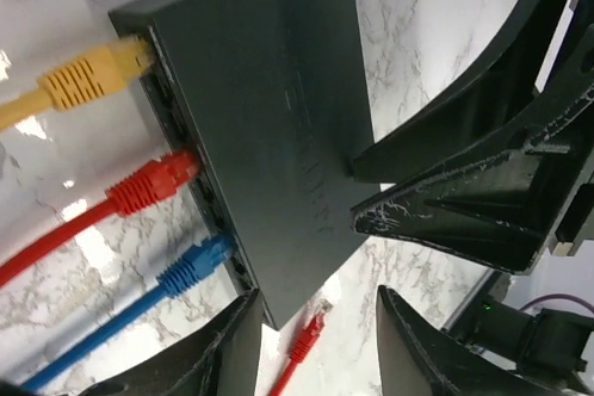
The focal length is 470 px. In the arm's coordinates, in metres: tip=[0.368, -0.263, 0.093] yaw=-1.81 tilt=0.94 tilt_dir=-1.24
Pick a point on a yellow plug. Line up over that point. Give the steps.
Yellow plug: pixel (88, 76)
Where the gripper would land: (169, 229)
Gap right in the image ≈ -0.029 m
Gap up in the image ≈ 0.066 m
Image right, in the arm's axes = (cos(yaw), sin(yaw)) = (cos(-1.81), sin(-1.81)) = (-0.237, -0.972)
Image up, in the arm's axes = (-sin(yaw), cos(yaw)) = (0.972, -0.237)
Move = gap right × image right + gap up × image up = -0.029 × (-0.237, -0.972) + 0.066 × (0.972, -0.237) = (0.071, 0.013) m
Target = tip + move = (0.368, -0.263) + (0.071, 0.013) = (0.439, -0.250) m
Distance to move = √(0.071² + 0.013²) = 0.072 m
Lined up to begin with (within 0.02 m)? 0.072 ≥ 0.02, so no
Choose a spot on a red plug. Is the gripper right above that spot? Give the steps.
Red plug: pixel (154, 184)
Where the gripper would land: (169, 229)
Gap right in the image ≈ -0.013 m
Gap up in the image ≈ 0.028 m
Image right, in the arm's axes = (cos(yaw), sin(yaw)) = (cos(-1.81), sin(-1.81)) = (-0.237, -0.972)
Image up, in the arm's axes = (-sin(yaw), cos(yaw)) = (0.972, -0.237)
Move = gap right × image right + gap up × image up = -0.013 × (-0.237, -0.972) + 0.028 × (0.972, -0.237) = (0.030, 0.006) m
Target = tip + move = (0.368, -0.263) + (0.030, 0.006) = (0.398, -0.257) m
Distance to move = √(0.030² + 0.006²) = 0.031 m
Lined up (within 0.02 m)? 0.031 ≥ 0.02, so no
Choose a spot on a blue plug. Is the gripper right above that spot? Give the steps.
Blue plug: pixel (196, 264)
Where the gripper would land: (169, 229)
Gap right in the image ≈ 0.002 m
Gap up in the image ≈ -0.012 m
Image right, in the arm's axes = (cos(yaw), sin(yaw)) = (cos(-1.81), sin(-1.81)) = (-0.237, -0.972)
Image up, in the arm's axes = (-sin(yaw), cos(yaw)) = (0.972, -0.237)
Move = gap right × image right + gap up × image up = 0.002 × (-0.237, -0.972) + (-0.012) × (0.972, -0.237) = (-0.012, 0.001) m
Target = tip + move = (0.368, -0.263) + (-0.012, 0.001) = (0.356, -0.262) m
Distance to move = √((-0.012)² + 0.001²) = 0.012 m
Lined up (within 0.02 m)? 0.012 < 0.02, so yes
